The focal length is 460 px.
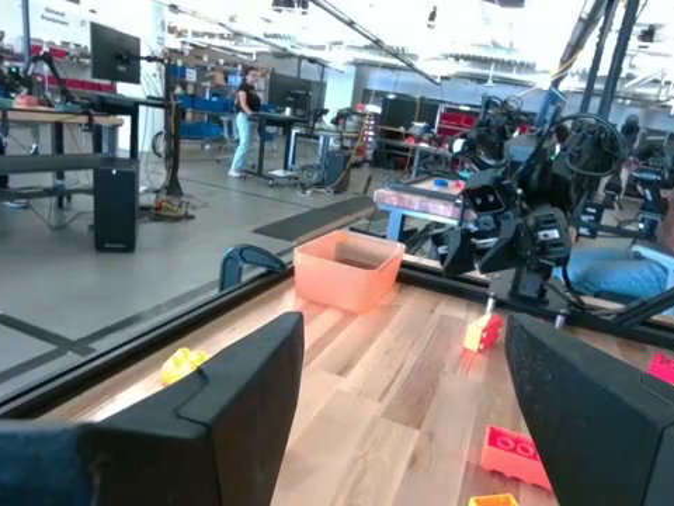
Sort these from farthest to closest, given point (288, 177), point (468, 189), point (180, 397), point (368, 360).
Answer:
point (288, 177)
point (468, 189)
point (368, 360)
point (180, 397)

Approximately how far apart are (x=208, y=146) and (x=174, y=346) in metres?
5.911

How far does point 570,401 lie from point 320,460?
0.317 m

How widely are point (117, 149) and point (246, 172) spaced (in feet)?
7.064

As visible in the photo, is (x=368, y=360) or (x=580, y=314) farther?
(x=580, y=314)

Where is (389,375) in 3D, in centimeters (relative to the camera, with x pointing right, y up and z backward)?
(5.7, -13.3, -48.7)

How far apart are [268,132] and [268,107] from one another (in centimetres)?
33.9

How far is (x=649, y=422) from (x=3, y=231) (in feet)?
13.815

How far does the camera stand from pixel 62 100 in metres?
3.428

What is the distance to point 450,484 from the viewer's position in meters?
0.344

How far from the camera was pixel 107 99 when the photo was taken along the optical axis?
3709mm

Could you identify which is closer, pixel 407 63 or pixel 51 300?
pixel 51 300

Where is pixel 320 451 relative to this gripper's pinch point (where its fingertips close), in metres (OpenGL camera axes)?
(-0.031, -0.140, -0.258)

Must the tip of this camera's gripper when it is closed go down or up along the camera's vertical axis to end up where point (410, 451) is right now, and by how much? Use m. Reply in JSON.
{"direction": "down", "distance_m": 0.147}

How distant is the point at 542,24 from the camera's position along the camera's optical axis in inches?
158.96

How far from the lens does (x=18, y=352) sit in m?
2.046

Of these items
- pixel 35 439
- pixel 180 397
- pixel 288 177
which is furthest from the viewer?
pixel 288 177

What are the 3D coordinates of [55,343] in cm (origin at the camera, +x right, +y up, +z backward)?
(-126.5, -40.9, -213.7)

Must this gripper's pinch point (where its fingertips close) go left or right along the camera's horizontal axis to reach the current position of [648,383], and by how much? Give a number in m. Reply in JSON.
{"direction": "right", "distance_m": 0.031}

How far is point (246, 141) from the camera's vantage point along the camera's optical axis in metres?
5.388

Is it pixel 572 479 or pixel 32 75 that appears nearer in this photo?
pixel 572 479

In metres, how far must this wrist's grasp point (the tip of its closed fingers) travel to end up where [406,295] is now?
0.625

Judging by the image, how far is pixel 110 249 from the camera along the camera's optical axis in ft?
11.166

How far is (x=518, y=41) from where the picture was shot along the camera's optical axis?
4.172 m

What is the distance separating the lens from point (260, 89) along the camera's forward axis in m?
5.216

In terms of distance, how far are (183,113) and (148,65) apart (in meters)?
0.546

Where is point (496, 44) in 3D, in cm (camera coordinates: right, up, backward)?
(153.3, 200.5, -426.4)
